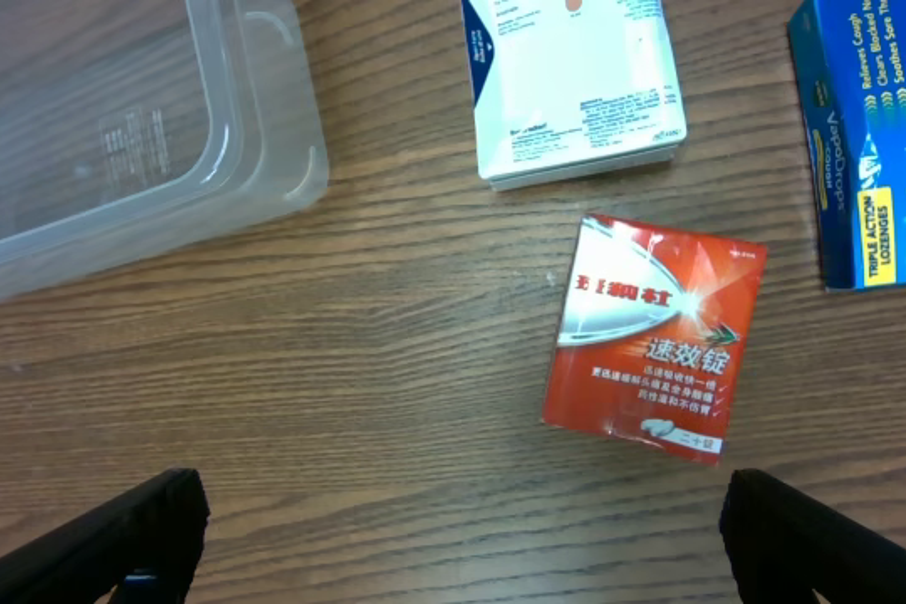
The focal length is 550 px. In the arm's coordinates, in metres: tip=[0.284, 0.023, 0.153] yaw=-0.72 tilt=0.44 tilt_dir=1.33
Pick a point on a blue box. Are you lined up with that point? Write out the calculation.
Blue box: pixel (895, 57)
Where the gripper would land: (531, 360)
Offset right in the picture ≈ 0.128 m
Offset up in the picture ≈ 0.116 m
Picture right, in the arm's axes = (cos(yaw), sin(yaw)) = (cos(-0.72), sin(-0.72)) = (0.752, -0.659)
Picture up, in the arm's axes = (-sin(yaw), cos(yaw)) = (0.659, 0.752)
Move = offset right × picture right + offset up × picture up = 0.128 × (0.752, -0.659) + 0.116 × (0.659, 0.752) = (0.173, 0.003) m
New position = tip + move = (0.284, 0.023) + (0.173, 0.003) = (0.457, 0.026) m
Distance to move = √(0.173² + 0.003²) = 0.173 m
Lined up (within 0.02 m)? 0.173 ≥ 0.02, so no
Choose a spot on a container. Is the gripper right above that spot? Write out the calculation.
Container: pixel (123, 133)
Where the gripper would land: (531, 360)
Offset right in the picture ≈ -0.230 m
Offset up in the picture ≈ 0.118 m
Picture right, in the arm's axes = (cos(yaw), sin(yaw)) = (cos(-0.72), sin(-0.72)) = (0.752, -0.659)
Picture up, in the arm's axes = (-sin(yaw), cos(yaw)) = (0.659, 0.752)
Move = offset right × picture right + offset up × picture up = -0.230 × (0.752, -0.659) + 0.118 × (0.659, 0.752) = (-0.095, 0.240) m
New position = tip + move = (0.284, 0.023) + (-0.095, 0.240) = (0.189, 0.263) m
Distance to move = √((-0.095)² + 0.240²) = 0.258 m
Lined up (within 0.02 m)? 0.258 ≥ 0.02, so no
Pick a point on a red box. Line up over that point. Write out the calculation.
Red box: pixel (665, 282)
Where the gripper would land: (531, 360)
Offset right in the picture ≈ 0.053 m
Offset up in the picture ≈ 0.037 m
Picture right, in the arm's axes = (cos(yaw), sin(yaw)) = (cos(-0.72), sin(-0.72)) = (0.752, -0.659)
Picture up, in the arm's axes = (-sin(yaw), cos(yaw)) = (0.659, 0.752)
Move = offset right × picture right + offset up × picture up = 0.053 × (0.752, -0.659) + 0.037 × (0.659, 0.752) = (0.064, -0.007) m
New position = tip + move = (0.284, 0.023) + (0.064, -0.007) = (0.348, 0.016) m
Distance to move = √(0.064² + (-0.007)²) = 0.064 m
Lined up to begin with (within 0.02 m)? 0.064 ≥ 0.02, so no
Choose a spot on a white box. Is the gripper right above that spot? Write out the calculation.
White box: pixel (579, 109)
Where the gripper would land: (531, 360)
Offset right in the picture ≈ 0.020 m
Offset up in the picture ≈ 0.103 m
Picture right, in the arm's axes = (cos(yaw), sin(yaw)) = (cos(-0.72), sin(-0.72)) = (0.752, -0.659)
Picture up, in the arm's axes = (-sin(yaw), cos(yaw)) = (0.659, 0.752)
Move = offset right × picture right + offset up × picture up = 0.020 × (0.752, -0.659) + 0.103 × (0.659, 0.752) = (0.083, 0.064) m
New position = tip + move = (0.284, 0.023) + (0.083, 0.064) = (0.367, 0.087) m
Distance to move = √(0.083² + 0.064²) = 0.105 m
Lined up (within 0.02 m)? 0.105 ≥ 0.02, so no
